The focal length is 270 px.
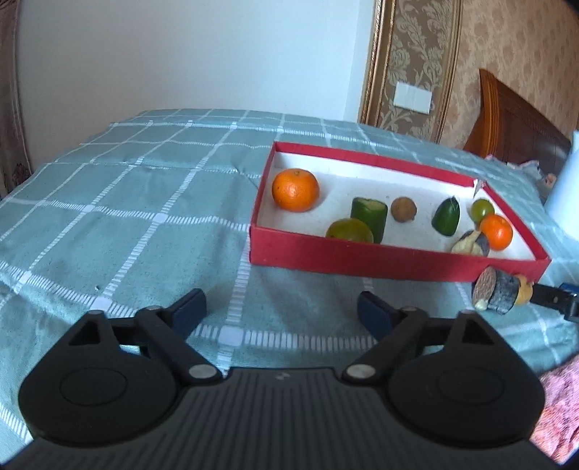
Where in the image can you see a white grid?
(160,218)

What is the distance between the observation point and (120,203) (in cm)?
23.9

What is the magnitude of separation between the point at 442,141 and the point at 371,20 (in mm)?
624

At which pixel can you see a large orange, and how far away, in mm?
(296,190), 233 mm

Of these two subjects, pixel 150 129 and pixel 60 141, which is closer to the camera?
pixel 150 129

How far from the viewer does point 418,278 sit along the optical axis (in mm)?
189

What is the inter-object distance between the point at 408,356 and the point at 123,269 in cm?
18.4

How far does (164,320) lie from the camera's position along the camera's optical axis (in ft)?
0.331

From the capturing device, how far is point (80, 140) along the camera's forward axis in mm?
709

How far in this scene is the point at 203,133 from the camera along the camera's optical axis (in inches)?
17.30

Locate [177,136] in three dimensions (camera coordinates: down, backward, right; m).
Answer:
(-0.158, -0.418, -0.178)

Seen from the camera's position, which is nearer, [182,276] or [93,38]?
[182,276]

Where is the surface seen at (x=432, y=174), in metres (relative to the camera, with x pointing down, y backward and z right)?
(-0.076, -0.328, 0.209)

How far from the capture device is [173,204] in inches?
9.69

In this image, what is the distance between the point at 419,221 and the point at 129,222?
0.288 meters

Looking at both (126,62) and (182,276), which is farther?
(126,62)

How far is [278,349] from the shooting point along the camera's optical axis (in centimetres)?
13.8

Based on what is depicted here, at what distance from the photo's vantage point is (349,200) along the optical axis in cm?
28.1

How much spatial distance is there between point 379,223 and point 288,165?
0.158 meters
